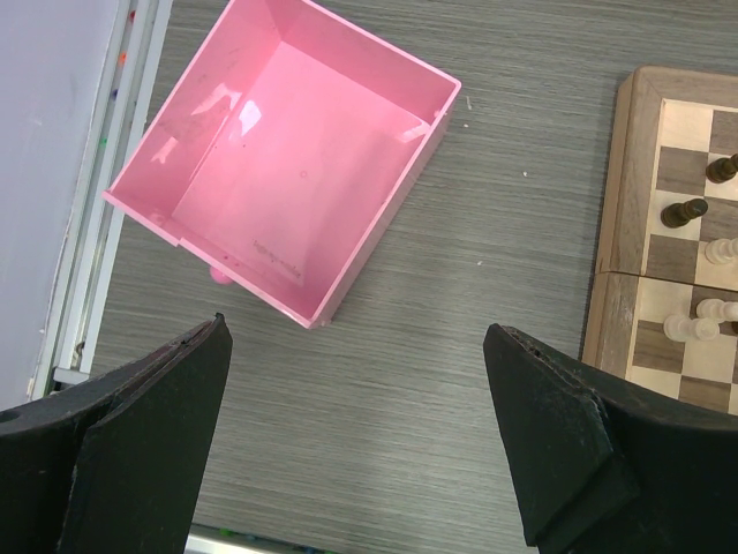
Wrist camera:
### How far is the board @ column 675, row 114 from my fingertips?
282 millimeters

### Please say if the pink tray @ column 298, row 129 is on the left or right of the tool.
left

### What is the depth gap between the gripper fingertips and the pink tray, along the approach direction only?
217 millimeters

